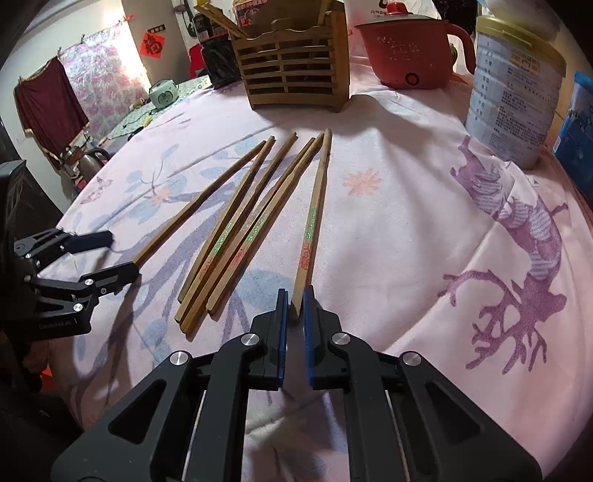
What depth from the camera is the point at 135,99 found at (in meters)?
1.651

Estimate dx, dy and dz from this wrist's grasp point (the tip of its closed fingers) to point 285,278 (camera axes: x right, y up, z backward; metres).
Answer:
(-0.008, 0.011, -0.008)

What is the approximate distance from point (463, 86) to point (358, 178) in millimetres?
349

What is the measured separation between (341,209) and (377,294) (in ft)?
0.223

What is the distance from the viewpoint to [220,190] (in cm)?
19.8

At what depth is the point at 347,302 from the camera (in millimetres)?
123

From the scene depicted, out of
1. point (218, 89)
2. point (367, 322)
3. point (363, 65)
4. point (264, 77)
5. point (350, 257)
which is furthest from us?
point (218, 89)

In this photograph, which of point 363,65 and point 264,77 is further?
point 363,65

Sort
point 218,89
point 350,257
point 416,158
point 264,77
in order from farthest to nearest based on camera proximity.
point 218,89 → point 264,77 → point 416,158 → point 350,257

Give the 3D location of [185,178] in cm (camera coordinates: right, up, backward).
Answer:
(-12.3, 6.3, -22.2)

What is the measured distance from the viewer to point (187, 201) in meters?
0.198

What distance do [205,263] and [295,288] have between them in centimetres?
6.6

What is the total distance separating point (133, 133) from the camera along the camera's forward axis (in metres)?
1.165

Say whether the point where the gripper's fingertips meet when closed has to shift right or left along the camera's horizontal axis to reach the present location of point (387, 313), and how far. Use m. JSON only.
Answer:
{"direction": "right", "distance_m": 0.049}

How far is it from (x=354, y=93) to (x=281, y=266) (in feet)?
0.979

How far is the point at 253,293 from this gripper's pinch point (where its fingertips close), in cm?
2.9

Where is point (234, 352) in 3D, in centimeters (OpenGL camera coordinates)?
(-2.2, -4.1, -7.1)

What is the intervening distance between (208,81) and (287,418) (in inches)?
82.81

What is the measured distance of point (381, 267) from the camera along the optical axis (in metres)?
0.132

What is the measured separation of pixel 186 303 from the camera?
132 mm

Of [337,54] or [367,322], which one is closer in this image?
[367,322]

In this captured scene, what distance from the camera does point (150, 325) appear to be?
12.7 centimetres

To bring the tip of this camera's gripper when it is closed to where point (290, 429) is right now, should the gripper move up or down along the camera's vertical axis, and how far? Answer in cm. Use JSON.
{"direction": "down", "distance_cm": 6.0}

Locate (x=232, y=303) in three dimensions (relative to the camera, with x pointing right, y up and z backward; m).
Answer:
(-0.040, -0.041, -0.132)

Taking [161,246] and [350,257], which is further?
[161,246]

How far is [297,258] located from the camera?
145mm

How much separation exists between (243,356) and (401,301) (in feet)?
0.300
